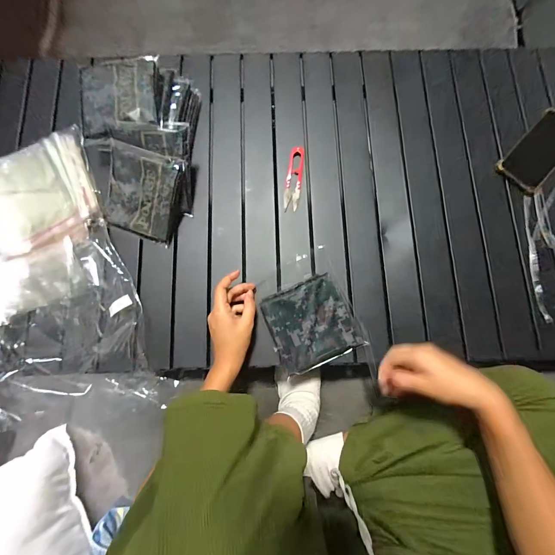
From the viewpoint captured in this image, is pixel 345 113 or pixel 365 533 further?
pixel 345 113

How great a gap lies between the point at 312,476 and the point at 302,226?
1.363 feet

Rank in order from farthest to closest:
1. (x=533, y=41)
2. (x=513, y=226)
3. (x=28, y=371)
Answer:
1. (x=533, y=41)
2. (x=513, y=226)
3. (x=28, y=371)

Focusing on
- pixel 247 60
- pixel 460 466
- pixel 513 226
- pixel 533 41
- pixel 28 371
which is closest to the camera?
pixel 460 466

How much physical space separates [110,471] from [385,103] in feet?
2.635

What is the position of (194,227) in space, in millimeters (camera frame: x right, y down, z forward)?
(-143, -85, 475)

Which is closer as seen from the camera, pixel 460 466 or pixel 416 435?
pixel 460 466

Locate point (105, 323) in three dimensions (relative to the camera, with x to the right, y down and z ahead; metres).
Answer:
(-0.272, 0.072, 0.436)

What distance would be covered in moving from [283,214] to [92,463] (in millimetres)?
511

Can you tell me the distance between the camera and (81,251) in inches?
17.67

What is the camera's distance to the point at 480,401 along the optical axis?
1.000 feet

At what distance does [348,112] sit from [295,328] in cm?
41.4

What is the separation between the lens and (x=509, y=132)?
510 millimetres

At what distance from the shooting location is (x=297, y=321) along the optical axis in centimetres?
43.1

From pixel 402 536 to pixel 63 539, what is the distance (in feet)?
1.466

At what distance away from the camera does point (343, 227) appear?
18.89 inches

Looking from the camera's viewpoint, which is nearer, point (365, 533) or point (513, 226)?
point (365, 533)

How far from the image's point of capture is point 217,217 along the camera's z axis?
1.576 feet

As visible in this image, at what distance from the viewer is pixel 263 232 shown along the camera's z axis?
0.473 m

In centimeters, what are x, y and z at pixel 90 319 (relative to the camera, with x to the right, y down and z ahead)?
(-29.7, 6.6, 43.8)

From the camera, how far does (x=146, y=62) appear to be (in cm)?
45.7

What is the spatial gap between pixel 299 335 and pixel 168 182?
31.7 centimetres

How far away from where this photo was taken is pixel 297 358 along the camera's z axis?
42.4 cm
